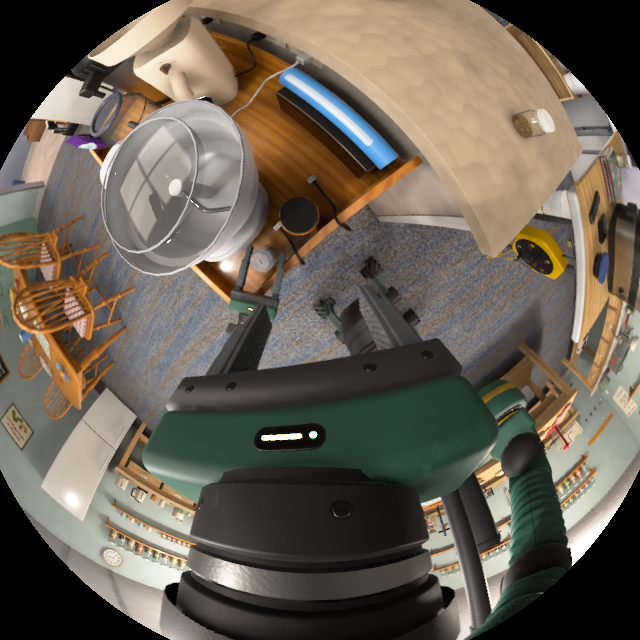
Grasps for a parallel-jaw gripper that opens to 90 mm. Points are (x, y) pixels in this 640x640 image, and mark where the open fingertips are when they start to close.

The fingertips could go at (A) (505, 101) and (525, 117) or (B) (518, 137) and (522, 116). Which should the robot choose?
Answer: B

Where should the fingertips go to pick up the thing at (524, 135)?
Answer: [[511, 111], [527, 141]]

